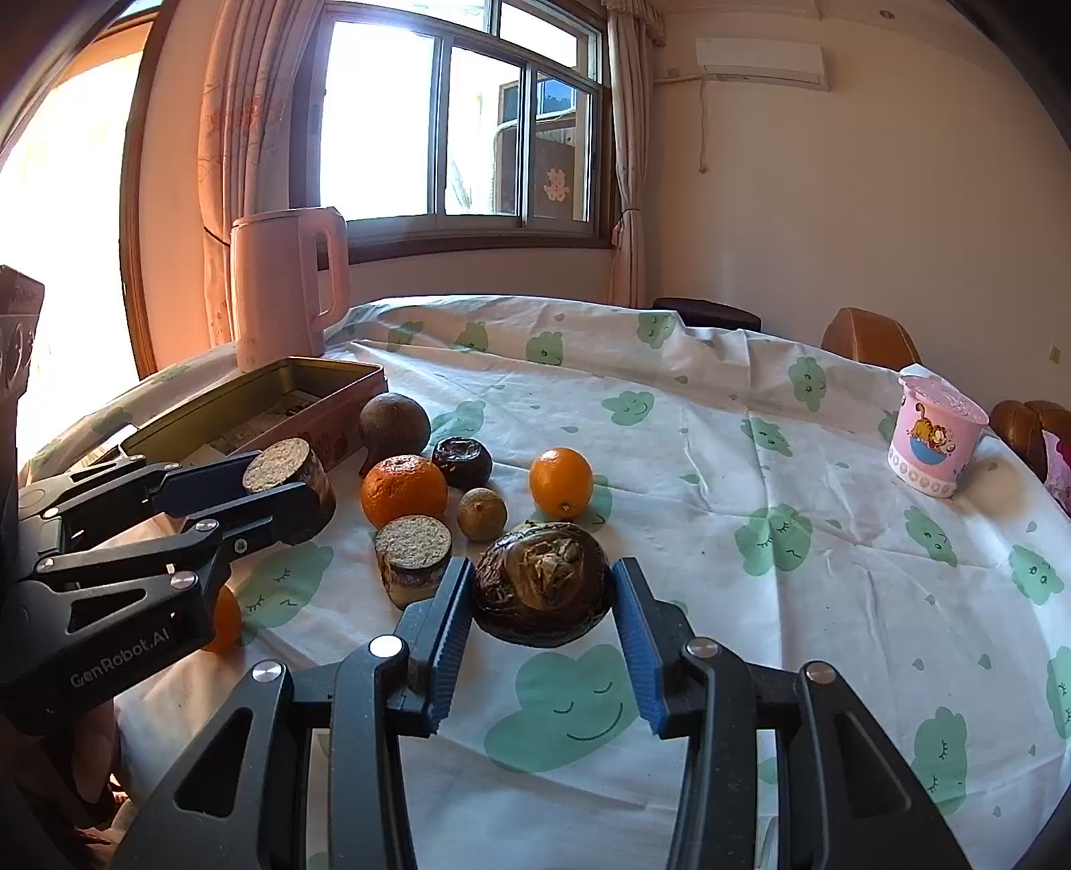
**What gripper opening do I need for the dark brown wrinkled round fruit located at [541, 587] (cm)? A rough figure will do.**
About 4 centimeters.

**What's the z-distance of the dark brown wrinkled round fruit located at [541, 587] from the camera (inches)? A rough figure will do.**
It's roughly 4 inches from the lens.

